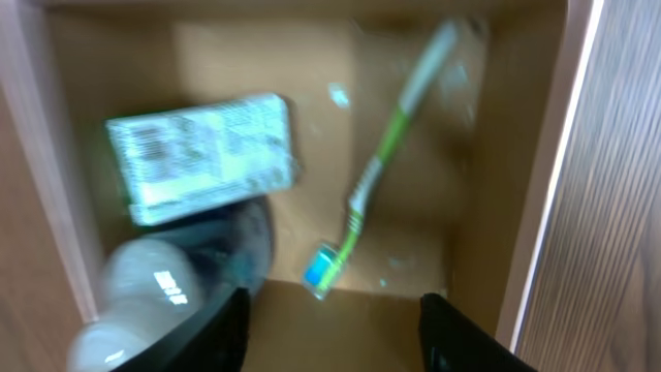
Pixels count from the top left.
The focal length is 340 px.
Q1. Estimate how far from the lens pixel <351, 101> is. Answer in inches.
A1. About 7.9in.

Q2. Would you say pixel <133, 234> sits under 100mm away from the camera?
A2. No.

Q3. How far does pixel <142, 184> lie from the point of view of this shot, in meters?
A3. About 0.155m.

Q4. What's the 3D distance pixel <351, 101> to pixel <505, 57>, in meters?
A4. About 0.084m.

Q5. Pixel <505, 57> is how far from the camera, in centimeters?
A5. About 14.6cm.

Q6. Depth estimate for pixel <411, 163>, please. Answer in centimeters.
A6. About 20.6cm.

